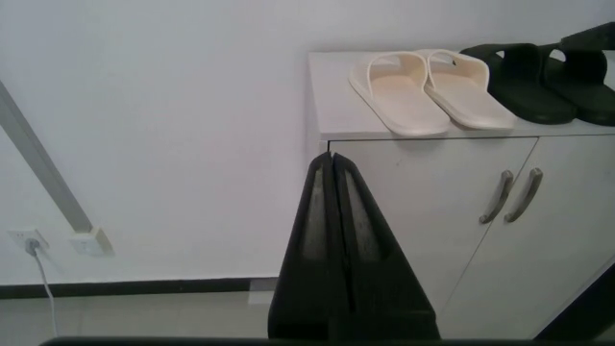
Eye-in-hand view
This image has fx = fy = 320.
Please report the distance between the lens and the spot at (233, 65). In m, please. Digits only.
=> 0.572
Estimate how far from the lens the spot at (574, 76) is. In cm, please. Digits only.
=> 43.5
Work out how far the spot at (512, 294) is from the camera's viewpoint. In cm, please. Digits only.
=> 60.5
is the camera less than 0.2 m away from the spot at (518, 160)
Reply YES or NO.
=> NO
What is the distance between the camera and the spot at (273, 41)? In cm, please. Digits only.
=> 55.3
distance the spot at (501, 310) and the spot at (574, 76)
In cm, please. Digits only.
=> 47.8
